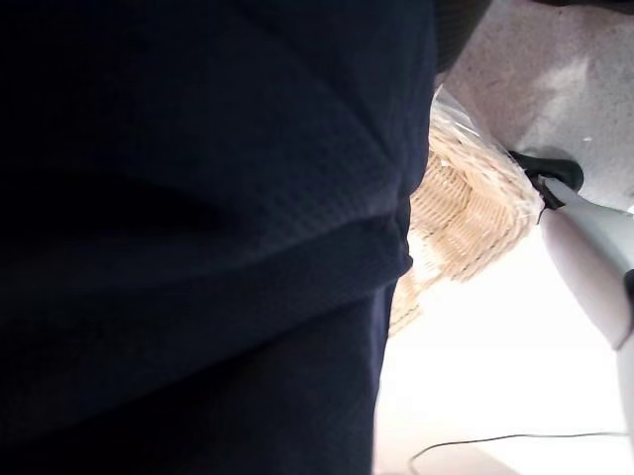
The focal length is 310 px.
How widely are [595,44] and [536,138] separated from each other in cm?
14.0

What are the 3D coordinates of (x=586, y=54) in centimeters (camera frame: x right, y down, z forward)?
(41.4, -28.8, 44.6)

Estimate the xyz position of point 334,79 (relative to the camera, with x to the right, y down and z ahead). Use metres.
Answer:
(0.006, -0.035, 0.063)

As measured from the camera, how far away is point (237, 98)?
5.5 centimetres

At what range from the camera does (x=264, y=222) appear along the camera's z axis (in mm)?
61

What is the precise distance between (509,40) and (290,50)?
0.578m

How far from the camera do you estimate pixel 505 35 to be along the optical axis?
45.8cm

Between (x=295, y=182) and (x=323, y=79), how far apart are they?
0.021 metres

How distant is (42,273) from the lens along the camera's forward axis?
0.156 feet

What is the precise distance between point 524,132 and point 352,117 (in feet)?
1.969

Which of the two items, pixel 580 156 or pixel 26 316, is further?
pixel 580 156

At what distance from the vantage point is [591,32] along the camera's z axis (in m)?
0.431

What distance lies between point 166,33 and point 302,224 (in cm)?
3.9

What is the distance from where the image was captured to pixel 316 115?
63 mm

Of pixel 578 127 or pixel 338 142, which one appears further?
pixel 578 127

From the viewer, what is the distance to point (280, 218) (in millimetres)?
63

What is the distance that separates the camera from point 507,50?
1.536 feet

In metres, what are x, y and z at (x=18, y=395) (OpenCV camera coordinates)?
(-0.043, 0.022, 0.047)

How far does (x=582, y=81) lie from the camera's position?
1.522 feet

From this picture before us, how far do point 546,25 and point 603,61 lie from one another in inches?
3.99

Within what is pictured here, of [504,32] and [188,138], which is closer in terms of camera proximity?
[188,138]
